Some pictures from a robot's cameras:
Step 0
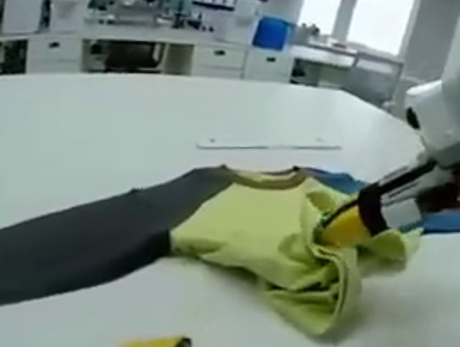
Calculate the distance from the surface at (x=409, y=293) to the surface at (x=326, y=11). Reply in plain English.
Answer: The distance of the surface at (x=409, y=293) from the surface at (x=326, y=11) is about 6.41 m.
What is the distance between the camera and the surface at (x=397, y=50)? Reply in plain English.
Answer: Seen from the camera, the surface at (x=397, y=50) lies at a depth of 5.03 m.
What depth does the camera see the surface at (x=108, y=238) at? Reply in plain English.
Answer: The depth of the surface at (x=108, y=238) is 0.35 m.
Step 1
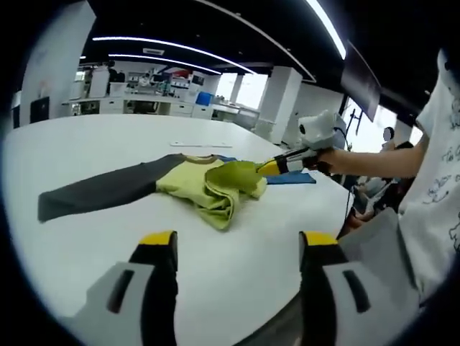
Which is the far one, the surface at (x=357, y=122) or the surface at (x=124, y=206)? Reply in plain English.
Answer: Comparing the surface at (x=357, y=122) with the surface at (x=124, y=206), the object at greater depth is the surface at (x=357, y=122).
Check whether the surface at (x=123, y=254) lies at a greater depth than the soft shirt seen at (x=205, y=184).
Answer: no
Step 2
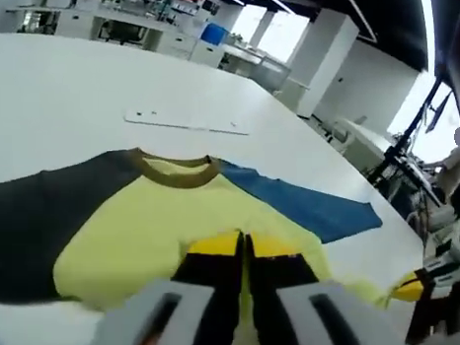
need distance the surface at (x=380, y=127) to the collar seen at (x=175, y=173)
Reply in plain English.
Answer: The real-world distance between the surface at (x=380, y=127) and the collar seen at (x=175, y=173) is approximately 5.10 m.
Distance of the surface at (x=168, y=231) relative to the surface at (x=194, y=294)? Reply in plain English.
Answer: As the crow flies, the surface at (x=194, y=294) to the surface at (x=168, y=231) is 0.17 m.
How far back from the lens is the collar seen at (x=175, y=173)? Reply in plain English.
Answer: In this image, the depth of the collar seen at (x=175, y=173) is roughly 0.28 m.
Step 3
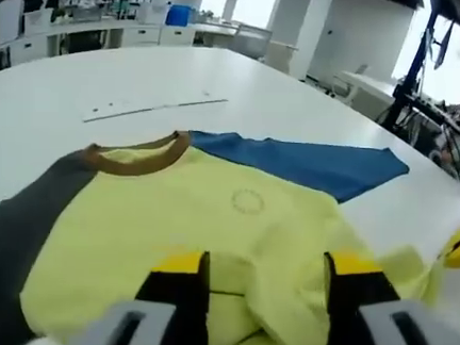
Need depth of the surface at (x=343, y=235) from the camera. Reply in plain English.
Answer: The depth of the surface at (x=343, y=235) is 0.21 m.
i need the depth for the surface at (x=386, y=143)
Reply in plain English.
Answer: The surface at (x=386, y=143) is at a depth of 0.48 m.
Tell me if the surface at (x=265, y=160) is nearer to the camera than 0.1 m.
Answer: no
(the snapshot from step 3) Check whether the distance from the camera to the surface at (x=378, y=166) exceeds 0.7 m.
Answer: no
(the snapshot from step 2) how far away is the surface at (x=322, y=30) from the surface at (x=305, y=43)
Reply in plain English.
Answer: The direct distance between the surface at (x=305, y=43) and the surface at (x=322, y=30) works out to 0.52 m.
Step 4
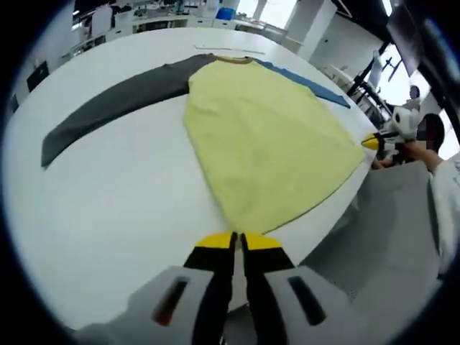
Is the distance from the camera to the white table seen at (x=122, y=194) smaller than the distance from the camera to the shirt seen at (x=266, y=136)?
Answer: yes
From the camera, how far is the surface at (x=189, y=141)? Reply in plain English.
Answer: The surface at (x=189, y=141) is at a depth of 0.18 m.
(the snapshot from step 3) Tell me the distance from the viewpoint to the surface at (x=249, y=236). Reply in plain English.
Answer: The estimated depth of the surface at (x=249, y=236) from the camera is 0.20 m.
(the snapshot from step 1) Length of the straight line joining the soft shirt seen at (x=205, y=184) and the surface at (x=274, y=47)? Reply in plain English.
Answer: A straight line from the soft shirt seen at (x=205, y=184) to the surface at (x=274, y=47) would be 4.34 m long.
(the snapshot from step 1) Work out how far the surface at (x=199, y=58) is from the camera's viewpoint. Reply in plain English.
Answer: The surface at (x=199, y=58) appears at a camera distance of 5.10 m.
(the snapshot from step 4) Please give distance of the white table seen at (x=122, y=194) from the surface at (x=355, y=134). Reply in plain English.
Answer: Going straight from the white table seen at (x=122, y=194) to the surface at (x=355, y=134) covers 0.54 m.
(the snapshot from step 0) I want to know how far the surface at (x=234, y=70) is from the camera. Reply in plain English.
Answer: The z-distance from the camera to the surface at (x=234, y=70) is 2.57 m.
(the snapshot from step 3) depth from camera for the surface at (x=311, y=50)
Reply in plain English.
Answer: Along the camera's viewing axis, the surface at (x=311, y=50) is 4.00 m out.
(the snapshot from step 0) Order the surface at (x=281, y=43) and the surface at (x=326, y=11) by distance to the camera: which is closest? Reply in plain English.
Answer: Out of the surface at (x=281, y=43) and the surface at (x=326, y=11), closest to the camera is the surface at (x=281, y=43).
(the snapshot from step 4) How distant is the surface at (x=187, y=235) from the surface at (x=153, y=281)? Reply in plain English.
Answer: Straight-line distance, the surface at (x=153, y=281) to the surface at (x=187, y=235): 0.08 m.
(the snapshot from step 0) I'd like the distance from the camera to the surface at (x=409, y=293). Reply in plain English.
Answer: The surface at (x=409, y=293) lies at roughly 0.32 m from the camera.
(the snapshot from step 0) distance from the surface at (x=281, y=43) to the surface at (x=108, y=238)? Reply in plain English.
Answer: A string stretched from the surface at (x=281, y=43) to the surface at (x=108, y=238) would measure 2.74 m.
